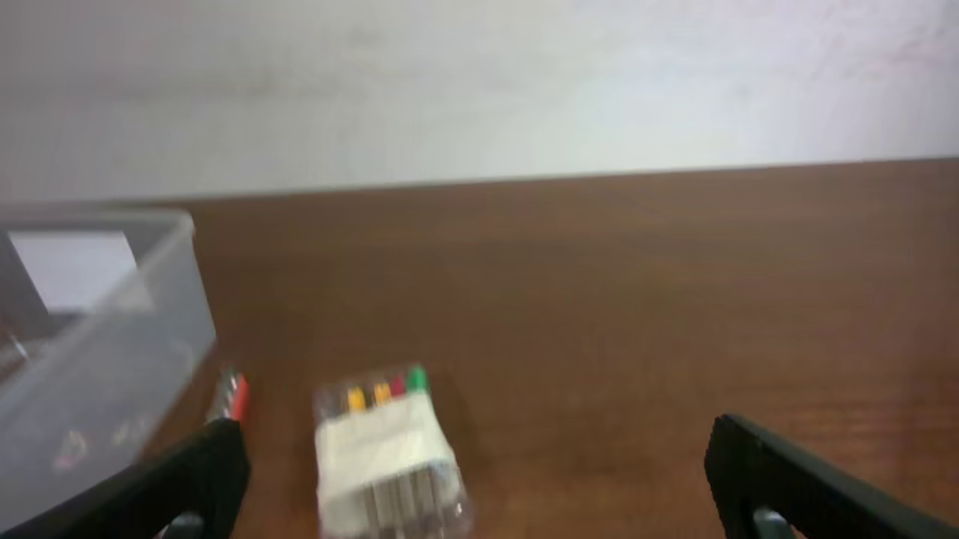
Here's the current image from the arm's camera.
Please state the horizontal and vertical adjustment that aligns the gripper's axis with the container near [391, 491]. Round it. left by 4 cm, down by 12 cm
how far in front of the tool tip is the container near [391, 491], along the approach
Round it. 9 cm
